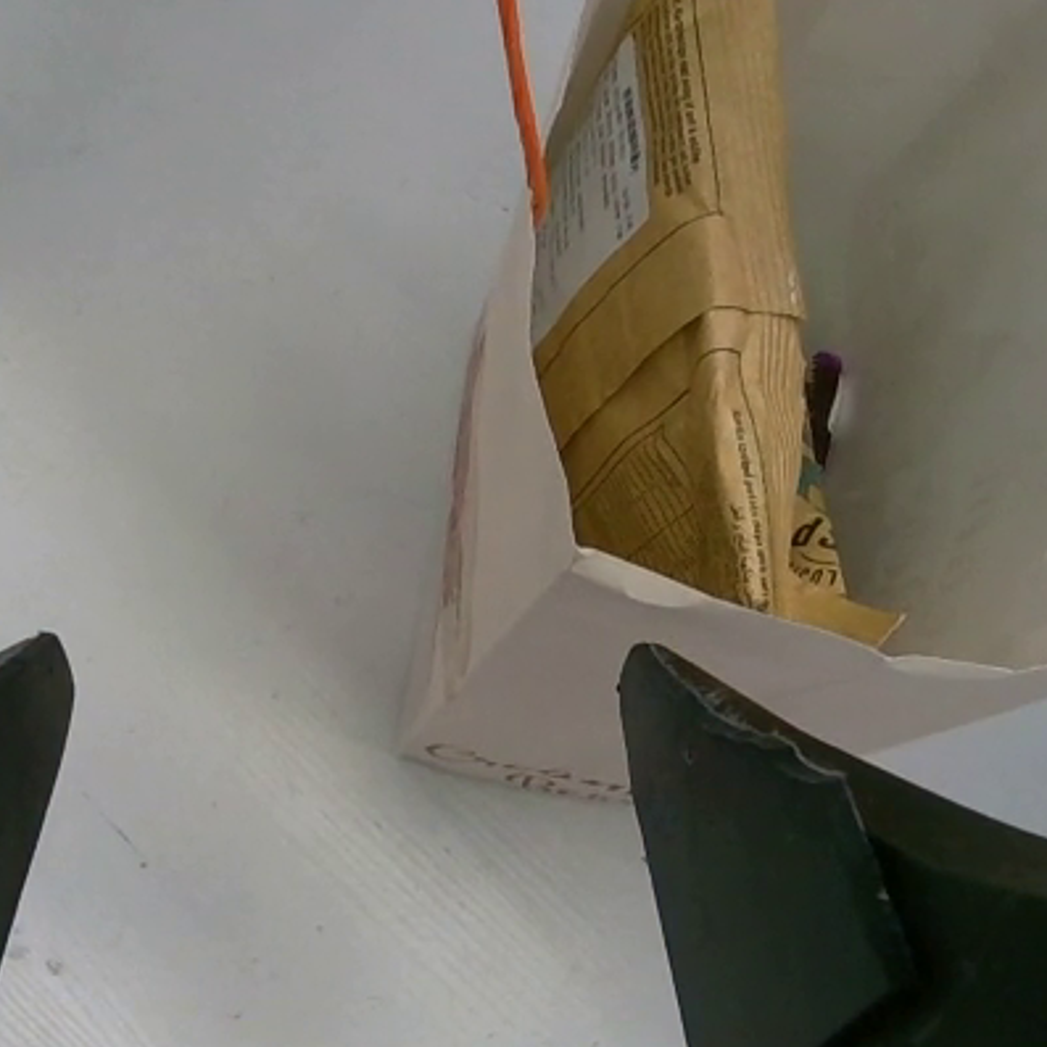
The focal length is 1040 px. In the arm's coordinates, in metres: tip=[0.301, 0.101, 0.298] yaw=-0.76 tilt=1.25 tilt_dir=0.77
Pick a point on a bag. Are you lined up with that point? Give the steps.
Bag: at (1006, 138)
Spot straight below the gripper: (293, 838)
Offset right in the image ≈ 0.192 m
Offset up in the image ≈ 0.180 m
Image right, in the arm's axes = (cos(yaw), sin(yaw)) = (cos(-0.76), sin(-0.76)) = (0.725, -0.689)
Image up, in the arm's axes = (-sin(yaw), cos(yaw)) = (0.689, 0.725)
Move = offset right × image right + offset up × image up = 0.192 × (0.725, -0.689) + 0.180 × (0.689, 0.725) = (0.263, -0.002) m
Target = tip + move = (0.301, 0.101) + (0.263, -0.002) = (0.564, 0.099) m
Distance to move = √(0.263² + (-0.002)²) = 0.263 m
Lined up (within 0.02 m)? 0.263 ≥ 0.02, so no
